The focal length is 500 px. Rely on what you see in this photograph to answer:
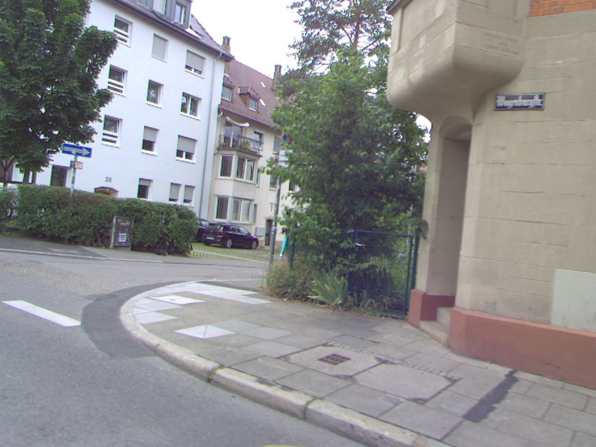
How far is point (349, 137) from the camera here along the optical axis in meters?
7.64

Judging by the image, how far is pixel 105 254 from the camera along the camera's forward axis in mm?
15049

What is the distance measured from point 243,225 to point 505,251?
32.6 m

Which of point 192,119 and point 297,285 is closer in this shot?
point 297,285

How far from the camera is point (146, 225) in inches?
684

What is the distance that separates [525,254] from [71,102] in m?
15.1

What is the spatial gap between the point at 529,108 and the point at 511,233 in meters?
1.36

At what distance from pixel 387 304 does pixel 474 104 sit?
3.48 metres

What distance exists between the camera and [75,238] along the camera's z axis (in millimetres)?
15993

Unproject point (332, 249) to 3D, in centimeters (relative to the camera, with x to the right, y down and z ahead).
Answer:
(61, 41, 839)

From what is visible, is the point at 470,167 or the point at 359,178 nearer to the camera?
the point at 470,167

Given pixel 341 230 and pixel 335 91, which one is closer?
pixel 335 91

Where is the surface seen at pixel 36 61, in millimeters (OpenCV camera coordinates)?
(-7503, -4531, 15516)

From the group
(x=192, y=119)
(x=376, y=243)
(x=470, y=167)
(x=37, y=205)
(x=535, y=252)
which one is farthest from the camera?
(x=192, y=119)

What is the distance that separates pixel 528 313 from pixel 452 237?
1.86 m

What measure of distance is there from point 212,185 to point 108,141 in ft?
27.3

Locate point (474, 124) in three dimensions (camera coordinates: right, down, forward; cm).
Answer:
(216, -116, 586)

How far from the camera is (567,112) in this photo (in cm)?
507

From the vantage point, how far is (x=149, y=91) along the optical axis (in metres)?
32.4

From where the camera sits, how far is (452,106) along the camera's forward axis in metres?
6.19

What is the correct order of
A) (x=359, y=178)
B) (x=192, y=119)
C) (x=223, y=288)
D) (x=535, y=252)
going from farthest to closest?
(x=192, y=119) → (x=223, y=288) → (x=359, y=178) → (x=535, y=252)

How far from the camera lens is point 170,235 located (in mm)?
18176

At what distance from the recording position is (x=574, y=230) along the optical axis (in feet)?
16.4
